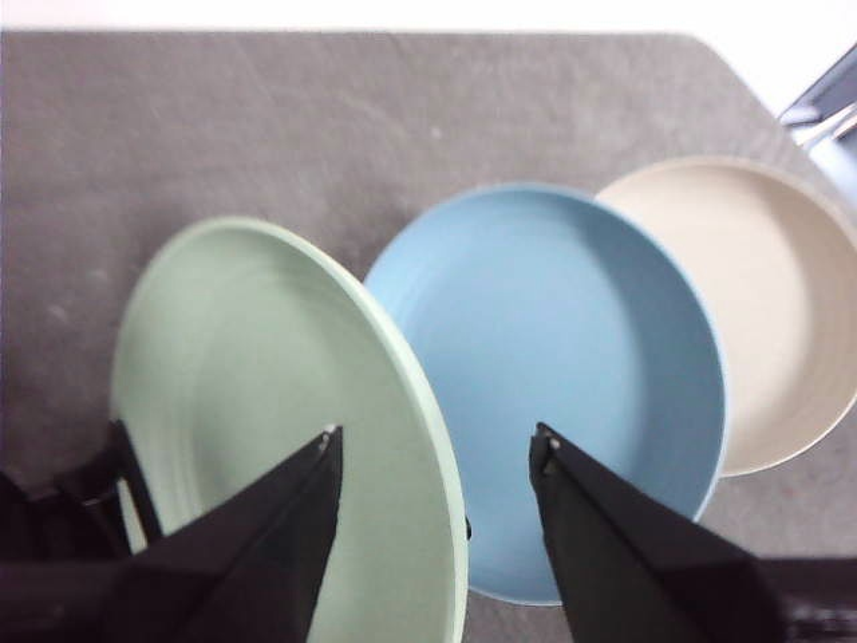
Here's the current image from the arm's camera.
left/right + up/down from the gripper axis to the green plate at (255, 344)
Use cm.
You'd move 7.5 centimetres left and 2.4 centimetres down.
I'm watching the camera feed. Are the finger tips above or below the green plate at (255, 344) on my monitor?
In the 2D image, the finger tips are below the green plate at (255, 344).
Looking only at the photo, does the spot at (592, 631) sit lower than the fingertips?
Yes.
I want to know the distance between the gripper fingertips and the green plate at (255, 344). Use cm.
It's 14.0 centimetres.
